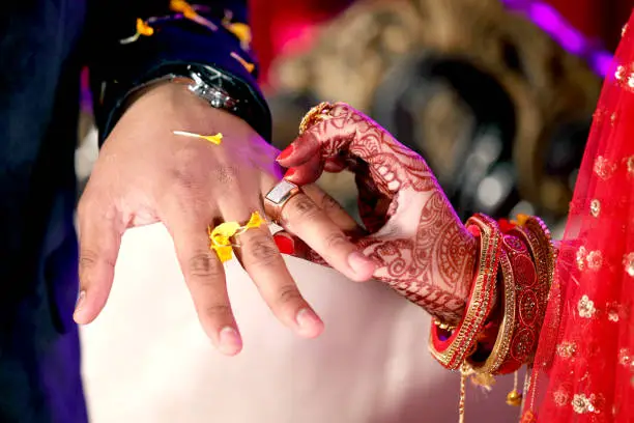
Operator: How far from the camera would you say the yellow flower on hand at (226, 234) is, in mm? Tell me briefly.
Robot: About 420 mm.
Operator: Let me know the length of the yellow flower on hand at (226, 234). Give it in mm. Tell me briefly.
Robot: 26 mm, roughly.
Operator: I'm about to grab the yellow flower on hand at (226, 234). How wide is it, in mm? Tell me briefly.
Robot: Around 13 mm across.
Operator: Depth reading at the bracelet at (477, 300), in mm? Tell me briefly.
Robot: It's roughly 483 mm from the lens.
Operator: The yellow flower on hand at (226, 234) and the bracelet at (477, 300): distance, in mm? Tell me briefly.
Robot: Roughly 141 mm in a straight line.
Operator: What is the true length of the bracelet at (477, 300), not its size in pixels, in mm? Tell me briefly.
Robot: close to 78 mm
